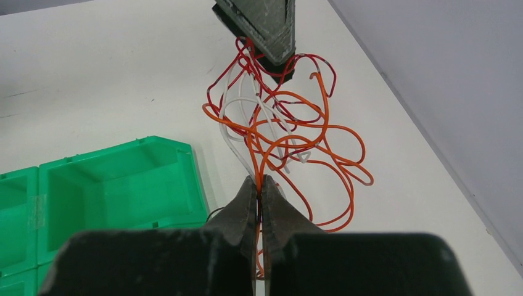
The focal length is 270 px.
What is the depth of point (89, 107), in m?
0.45
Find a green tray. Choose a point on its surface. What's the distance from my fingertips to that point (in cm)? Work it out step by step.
Where the fingertips would meet: pixel (259, 182), depth ≈ 14.9 cm
Green tray: pixel (16, 181), depth ≈ 32.2 cm
Forward = object depth − fingertip depth = 32.2 − 14.9 = 17.3 cm
Right of the fingertips ≈ -29.8 cm
Down from the fingertips ≈ 2.0 cm
Straight-line distance = √(forward² + right² + down²) = √(17.3² + (-29.8)² + 2.0²) = 34.5 cm
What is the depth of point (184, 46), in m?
0.52
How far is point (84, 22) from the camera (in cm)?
53.1
